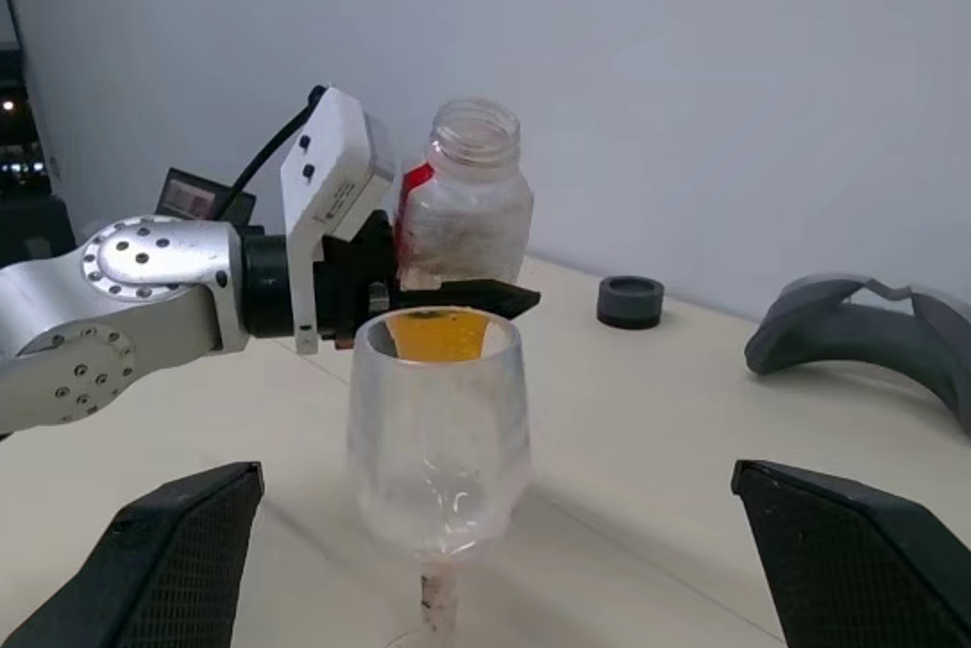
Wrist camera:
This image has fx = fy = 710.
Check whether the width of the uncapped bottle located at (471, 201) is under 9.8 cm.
Yes.
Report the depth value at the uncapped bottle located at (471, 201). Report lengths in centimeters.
29.4
